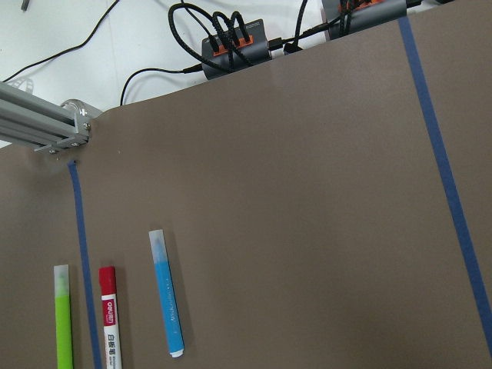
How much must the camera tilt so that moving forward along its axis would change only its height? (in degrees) 17
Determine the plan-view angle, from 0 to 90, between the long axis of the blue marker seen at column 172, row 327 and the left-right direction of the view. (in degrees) 76
